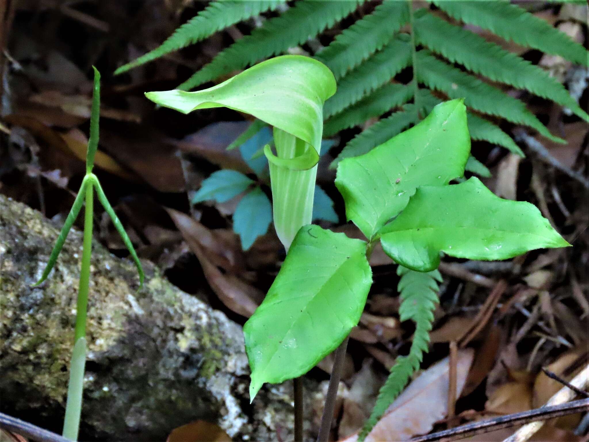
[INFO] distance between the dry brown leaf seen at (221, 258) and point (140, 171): 8 cm.
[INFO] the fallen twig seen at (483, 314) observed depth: 36 cm.
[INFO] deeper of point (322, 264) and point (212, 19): Point (212, 19).
